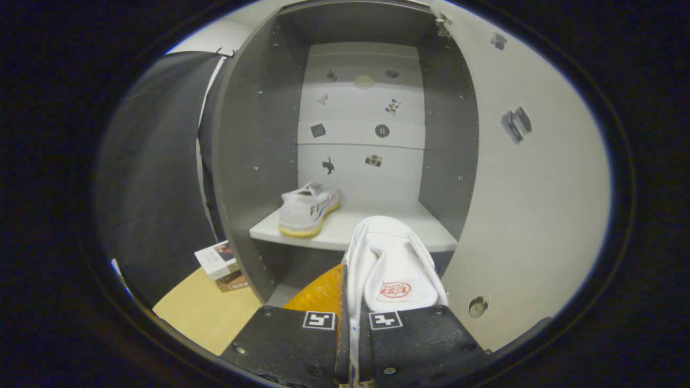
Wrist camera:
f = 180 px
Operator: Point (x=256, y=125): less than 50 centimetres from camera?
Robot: yes
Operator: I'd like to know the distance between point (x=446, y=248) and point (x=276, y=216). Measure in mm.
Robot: I'd say 315 millimetres.
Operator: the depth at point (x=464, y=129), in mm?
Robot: I'd estimate 227 millimetres.
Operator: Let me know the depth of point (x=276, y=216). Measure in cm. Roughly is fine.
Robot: About 33 centimetres from the camera.
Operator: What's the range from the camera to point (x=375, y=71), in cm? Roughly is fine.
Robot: About 41 centimetres from the camera.
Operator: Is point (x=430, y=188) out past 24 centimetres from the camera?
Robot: yes
